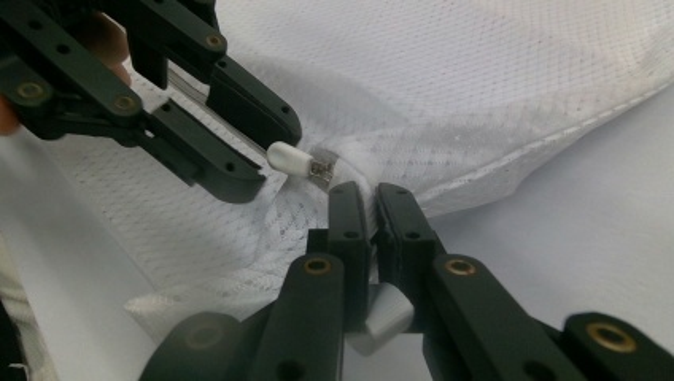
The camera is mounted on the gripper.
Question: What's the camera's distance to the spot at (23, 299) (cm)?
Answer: Approximately 26.0 cm

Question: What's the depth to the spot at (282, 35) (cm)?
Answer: Approximately 25.5 cm

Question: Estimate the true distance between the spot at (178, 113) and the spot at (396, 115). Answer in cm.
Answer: Approximately 12.5 cm

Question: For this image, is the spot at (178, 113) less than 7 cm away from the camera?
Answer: No

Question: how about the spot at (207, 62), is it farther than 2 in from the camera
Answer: Yes

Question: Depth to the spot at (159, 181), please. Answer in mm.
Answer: Approximately 191 mm

